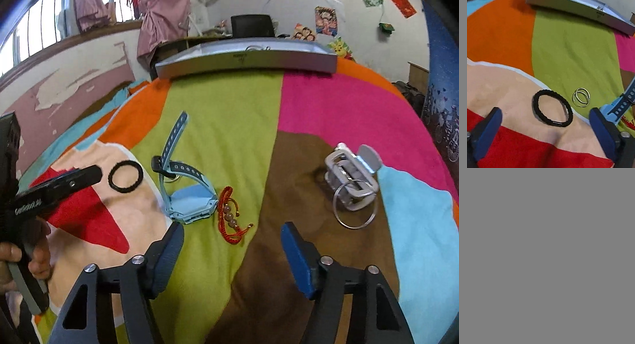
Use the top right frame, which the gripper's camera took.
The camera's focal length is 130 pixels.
- how far the surface at column 562, row 29 from the surface at column 541, row 163
- Measured in 3D, the distance from the surface at column 562, row 29 to the surface at column 541, row 163 is 9.7 inches.
- Who's closer to the camera, the surface at column 478, row 90 or the surface at column 562, row 29?
- Weighing the surface at column 478, row 90 against the surface at column 562, row 29 for camera distance, the nearer is the surface at column 478, row 90.
- Depth to the surface at column 619, row 0, please.
- The surface at column 619, row 0 lies at roughly 65.5 inches from the camera.
- Compare the surface at column 551, row 153 with the surface at column 512, row 84: which one is closer to the camera?
- Between the surface at column 551, row 153 and the surface at column 512, row 84, the one closer to the camera is the surface at column 551, row 153.
- How distant is the surface at column 523, row 131 from the surface at column 478, row 90?
- The Euclidean distance from the surface at column 478, row 90 to the surface at column 523, row 131 measures 2.7 inches.
- How far away does the surface at column 523, row 131 sit from the point where this was shot?
- From where the picture was taken, the surface at column 523, row 131 is about 4.8 inches away.
